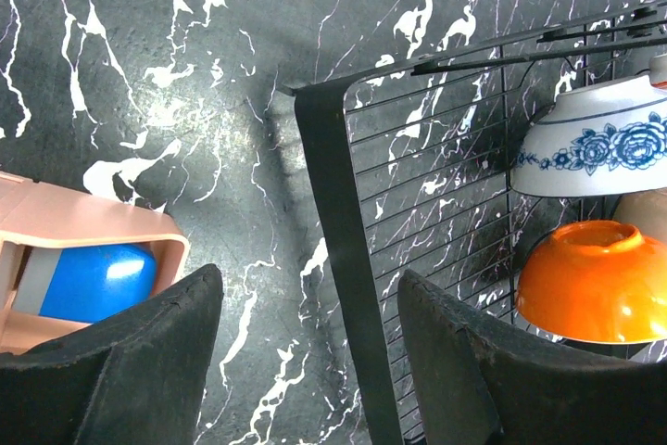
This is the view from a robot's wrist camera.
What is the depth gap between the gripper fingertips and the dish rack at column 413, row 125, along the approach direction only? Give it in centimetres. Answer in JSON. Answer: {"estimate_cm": 14.2}
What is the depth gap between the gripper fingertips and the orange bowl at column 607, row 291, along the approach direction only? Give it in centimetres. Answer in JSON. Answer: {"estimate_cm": 5.2}
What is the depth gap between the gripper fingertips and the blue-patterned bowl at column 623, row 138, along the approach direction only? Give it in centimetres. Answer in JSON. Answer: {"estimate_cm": 9.5}
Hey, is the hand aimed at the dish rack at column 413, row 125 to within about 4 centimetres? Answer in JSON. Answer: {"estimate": false}
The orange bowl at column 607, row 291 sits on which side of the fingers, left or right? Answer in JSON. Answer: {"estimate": "right"}
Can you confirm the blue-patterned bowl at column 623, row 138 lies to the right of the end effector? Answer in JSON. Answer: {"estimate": true}
